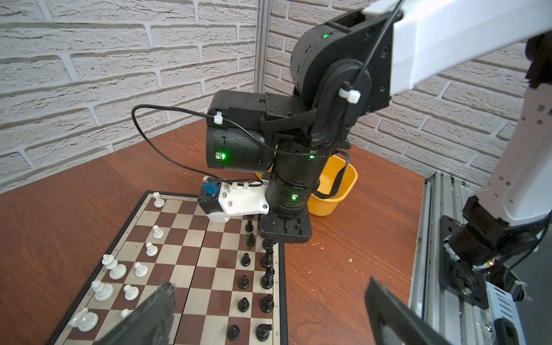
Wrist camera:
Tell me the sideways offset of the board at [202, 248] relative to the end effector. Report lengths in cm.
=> I'd say 11.7 cm to the left.
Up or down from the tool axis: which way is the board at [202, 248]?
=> Go down.
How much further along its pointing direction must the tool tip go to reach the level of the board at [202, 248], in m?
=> Around 0.191 m to go.
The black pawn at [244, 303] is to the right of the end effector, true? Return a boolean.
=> false
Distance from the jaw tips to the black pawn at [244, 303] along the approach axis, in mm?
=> The black pawn at [244, 303]: 113 mm.
